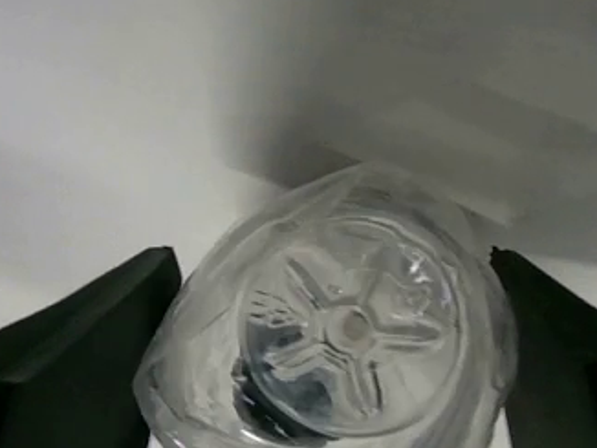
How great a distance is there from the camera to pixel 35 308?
302 mm

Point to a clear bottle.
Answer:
(339,403)

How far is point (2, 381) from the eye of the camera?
3.28 inches

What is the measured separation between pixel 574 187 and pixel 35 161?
143 mm

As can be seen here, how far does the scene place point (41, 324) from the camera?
0.104 m

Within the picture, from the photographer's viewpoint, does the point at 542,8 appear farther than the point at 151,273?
No

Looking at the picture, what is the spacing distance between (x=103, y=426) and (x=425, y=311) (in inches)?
2.03

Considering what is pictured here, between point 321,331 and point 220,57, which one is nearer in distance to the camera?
point 321,331

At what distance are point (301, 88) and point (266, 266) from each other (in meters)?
0.039

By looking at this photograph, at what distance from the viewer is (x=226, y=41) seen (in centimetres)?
13.6

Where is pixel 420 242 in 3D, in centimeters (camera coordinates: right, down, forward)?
(2.0, 0.3, 11.8)

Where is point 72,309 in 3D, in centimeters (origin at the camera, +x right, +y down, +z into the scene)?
(-3.3, 1.3, 11.1)

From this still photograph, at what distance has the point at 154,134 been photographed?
0.170m

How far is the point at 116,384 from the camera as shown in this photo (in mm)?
114

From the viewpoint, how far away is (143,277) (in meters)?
0.128

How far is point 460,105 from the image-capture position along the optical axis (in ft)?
0.412

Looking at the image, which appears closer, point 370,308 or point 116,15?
point 370,308

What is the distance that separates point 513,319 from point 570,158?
0.103 ft
